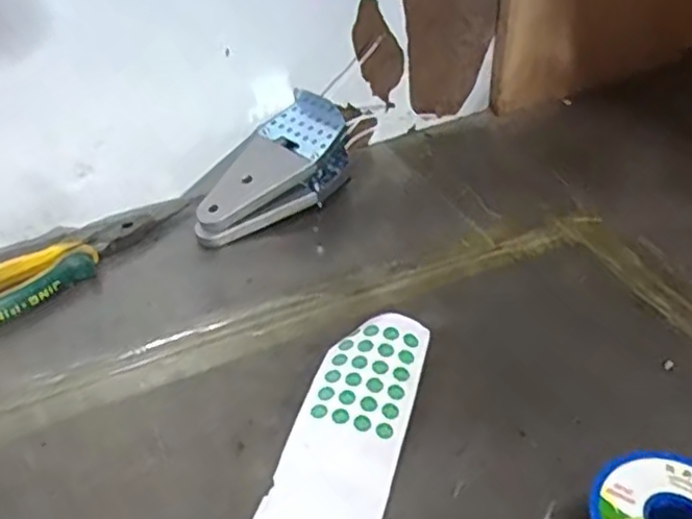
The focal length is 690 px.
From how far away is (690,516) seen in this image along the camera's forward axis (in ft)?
0.974

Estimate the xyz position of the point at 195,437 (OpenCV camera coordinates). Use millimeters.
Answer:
(-88, 104, 403)

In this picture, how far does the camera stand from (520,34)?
0.647 meters

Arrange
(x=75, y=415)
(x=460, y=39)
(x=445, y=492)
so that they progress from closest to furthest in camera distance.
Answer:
(x=445, y=492) → (x=75, y=415) → (x=460, y=39)

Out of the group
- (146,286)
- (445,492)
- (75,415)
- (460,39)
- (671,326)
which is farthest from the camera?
(460,39)

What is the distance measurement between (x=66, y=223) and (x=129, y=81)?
0.129 m

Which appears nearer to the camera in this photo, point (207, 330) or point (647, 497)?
point (647, 497)

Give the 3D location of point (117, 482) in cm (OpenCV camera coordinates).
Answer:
(-12.7, 12.3, 37.7)

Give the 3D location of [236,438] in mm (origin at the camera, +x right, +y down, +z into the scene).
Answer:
(-64, 104, 401)

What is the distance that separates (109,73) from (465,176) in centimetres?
29.8

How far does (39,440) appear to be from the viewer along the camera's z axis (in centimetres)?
40.4

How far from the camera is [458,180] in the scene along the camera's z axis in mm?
598

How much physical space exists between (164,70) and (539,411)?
36.1 centimetres

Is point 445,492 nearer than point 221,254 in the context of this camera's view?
Yes

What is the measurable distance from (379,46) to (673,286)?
0.301 m

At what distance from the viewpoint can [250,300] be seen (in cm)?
49.9

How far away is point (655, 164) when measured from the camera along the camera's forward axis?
2.057ft

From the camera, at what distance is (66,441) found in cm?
40.3

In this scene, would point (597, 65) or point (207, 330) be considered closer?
point (207, 330)

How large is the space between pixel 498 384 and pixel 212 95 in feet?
1.039

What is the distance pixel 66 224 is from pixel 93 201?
0.095 ft

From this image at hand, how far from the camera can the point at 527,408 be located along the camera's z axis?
41.8cm

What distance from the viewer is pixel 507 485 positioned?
37.9cm
